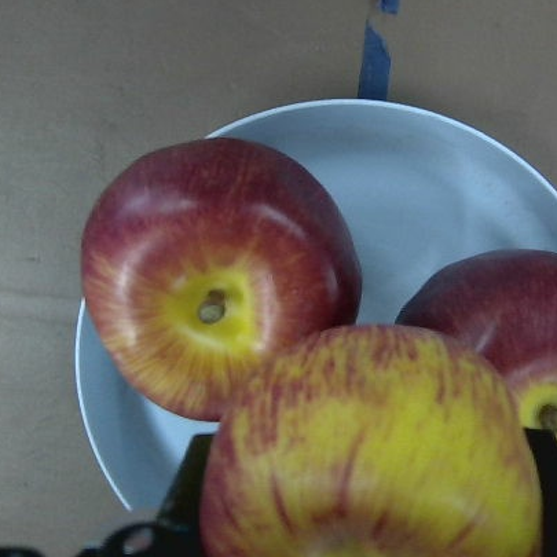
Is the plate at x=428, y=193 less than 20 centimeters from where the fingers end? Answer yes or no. Yes
